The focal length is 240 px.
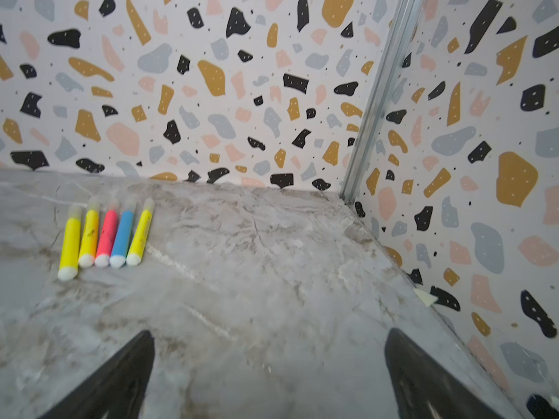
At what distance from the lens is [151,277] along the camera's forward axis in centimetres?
26.2

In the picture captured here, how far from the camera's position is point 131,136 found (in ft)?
1.48

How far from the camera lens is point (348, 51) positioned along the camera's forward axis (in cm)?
45.8

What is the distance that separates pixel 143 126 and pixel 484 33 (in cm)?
56.2

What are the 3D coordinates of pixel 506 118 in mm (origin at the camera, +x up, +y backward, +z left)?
(105, -301, -279)

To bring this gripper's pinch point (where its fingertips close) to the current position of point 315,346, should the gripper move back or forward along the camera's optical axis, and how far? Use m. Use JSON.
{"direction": "forward", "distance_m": 0.138}

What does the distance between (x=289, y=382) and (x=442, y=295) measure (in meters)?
0.28

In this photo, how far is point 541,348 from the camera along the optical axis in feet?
0.84

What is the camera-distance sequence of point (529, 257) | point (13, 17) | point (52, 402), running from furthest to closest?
point (13, 17) > point (529, 257) > point (52, 402)

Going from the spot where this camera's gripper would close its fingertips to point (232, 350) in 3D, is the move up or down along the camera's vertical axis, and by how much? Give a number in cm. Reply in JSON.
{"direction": "down", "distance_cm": 7.1}

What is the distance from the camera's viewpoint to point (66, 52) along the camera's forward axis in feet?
1.22

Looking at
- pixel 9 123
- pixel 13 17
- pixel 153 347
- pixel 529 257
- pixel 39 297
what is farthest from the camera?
pixel 9 123

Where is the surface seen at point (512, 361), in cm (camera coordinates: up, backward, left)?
(-16.1, -27.9, -26.3)

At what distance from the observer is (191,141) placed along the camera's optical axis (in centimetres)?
47.6

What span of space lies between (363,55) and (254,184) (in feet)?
1.08

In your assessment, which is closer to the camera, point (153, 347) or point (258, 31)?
point (153, 347)

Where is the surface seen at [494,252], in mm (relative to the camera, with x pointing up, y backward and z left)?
(-50, -302, -265)

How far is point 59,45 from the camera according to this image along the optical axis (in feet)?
1.20

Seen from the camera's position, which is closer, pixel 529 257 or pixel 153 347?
pixel 153 347

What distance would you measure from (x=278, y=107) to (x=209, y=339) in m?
0.41

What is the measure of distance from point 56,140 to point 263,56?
16.42 inches

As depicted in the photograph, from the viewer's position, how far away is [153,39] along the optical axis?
0.39 meters

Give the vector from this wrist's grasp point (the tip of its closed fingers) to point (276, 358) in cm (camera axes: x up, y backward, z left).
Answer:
(-7.8, -12.1, -0.1)

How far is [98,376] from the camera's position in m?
0.07

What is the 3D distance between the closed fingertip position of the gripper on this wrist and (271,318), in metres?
0.17

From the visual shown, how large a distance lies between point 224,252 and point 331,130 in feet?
1.17

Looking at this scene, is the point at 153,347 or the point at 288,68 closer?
the point at 153,347
